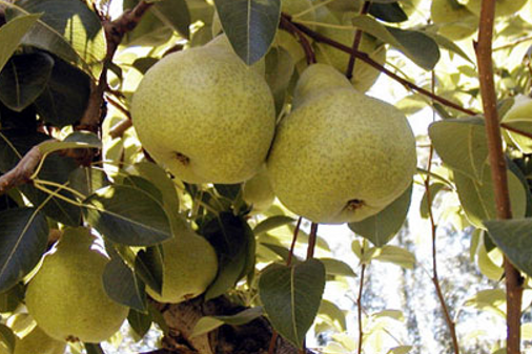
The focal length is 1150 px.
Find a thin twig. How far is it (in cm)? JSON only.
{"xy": [356, 41], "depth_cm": 72.7}
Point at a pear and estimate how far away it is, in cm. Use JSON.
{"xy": [341, 155], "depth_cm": 61.9}
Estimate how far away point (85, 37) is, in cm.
66.7
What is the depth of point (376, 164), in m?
0.621
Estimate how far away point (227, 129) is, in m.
0.625
